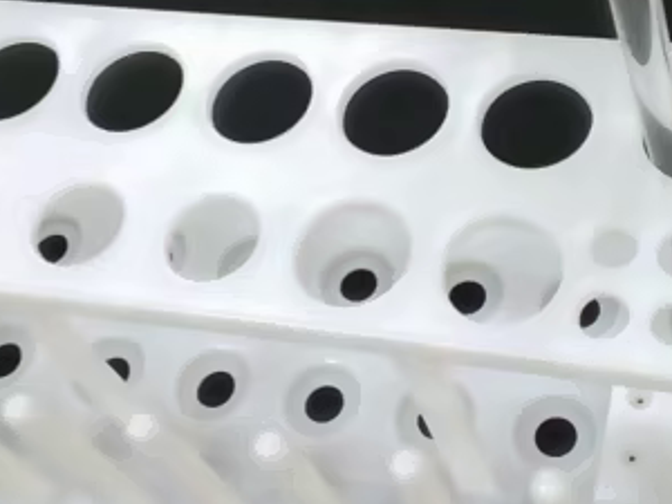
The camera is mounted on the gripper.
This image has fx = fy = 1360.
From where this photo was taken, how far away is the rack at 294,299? 25cm
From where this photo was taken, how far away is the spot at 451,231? 25cm
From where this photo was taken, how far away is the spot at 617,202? 25cm
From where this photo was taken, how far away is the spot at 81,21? 30cm
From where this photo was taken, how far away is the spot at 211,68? 29cm
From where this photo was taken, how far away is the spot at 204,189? 27cm
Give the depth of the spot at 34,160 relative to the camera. 28cm
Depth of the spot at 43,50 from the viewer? 31cm
